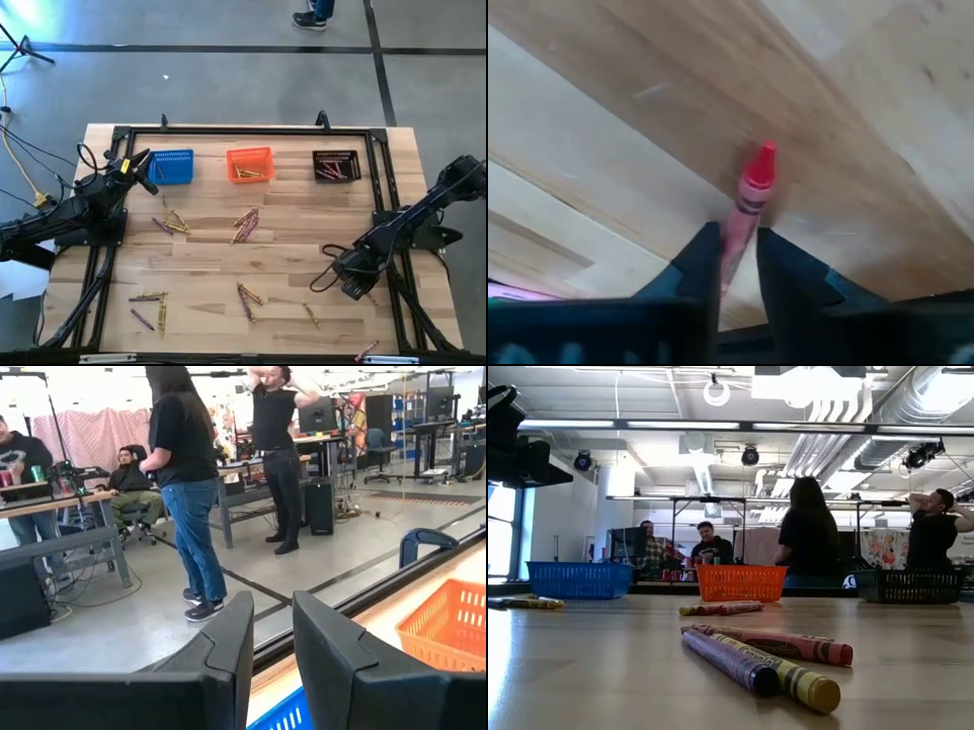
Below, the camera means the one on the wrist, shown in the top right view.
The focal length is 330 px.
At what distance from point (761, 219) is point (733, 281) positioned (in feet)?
0.161

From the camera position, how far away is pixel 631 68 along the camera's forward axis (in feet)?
0.223

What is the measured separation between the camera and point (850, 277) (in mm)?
119

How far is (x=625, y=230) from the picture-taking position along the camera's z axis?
0.118 metres

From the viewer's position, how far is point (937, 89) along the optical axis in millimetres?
63

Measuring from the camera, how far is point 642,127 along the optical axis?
0.263ft

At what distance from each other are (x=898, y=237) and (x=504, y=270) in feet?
0.620

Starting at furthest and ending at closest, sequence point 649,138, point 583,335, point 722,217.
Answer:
point 722,217, point 649,138, point 583,335

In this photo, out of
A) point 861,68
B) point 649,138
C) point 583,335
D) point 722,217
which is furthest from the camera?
point 722,217

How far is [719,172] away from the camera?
0.088 m

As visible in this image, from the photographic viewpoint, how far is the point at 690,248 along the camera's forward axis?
0.275 ft

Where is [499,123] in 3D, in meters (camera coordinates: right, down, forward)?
(-0.063, -0.016, 0.086)

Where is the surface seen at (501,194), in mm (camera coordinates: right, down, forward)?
(-83, 5, 113)

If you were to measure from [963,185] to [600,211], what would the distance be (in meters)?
0.105

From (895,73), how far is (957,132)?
0.065 feet

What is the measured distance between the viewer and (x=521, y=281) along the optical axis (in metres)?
0.179

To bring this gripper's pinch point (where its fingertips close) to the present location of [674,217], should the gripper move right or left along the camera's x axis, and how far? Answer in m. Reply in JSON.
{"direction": "left", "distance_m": 0.024}

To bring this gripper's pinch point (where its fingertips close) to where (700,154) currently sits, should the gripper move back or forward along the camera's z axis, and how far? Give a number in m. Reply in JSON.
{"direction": "back", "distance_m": 0.025}

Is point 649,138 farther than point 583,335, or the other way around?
point 649,138

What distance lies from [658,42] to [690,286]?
4.8 centimetres

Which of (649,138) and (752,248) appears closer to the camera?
(649,138)

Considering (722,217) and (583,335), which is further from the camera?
(722,217)

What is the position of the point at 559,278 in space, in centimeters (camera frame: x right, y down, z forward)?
(-9.0, 5.1, 16.6)

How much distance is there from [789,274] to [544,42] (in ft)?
0.239

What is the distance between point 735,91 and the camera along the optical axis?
69 mm

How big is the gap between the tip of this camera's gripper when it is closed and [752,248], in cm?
0.9

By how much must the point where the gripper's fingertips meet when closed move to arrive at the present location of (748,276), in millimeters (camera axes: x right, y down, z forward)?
(2, 20, 25)
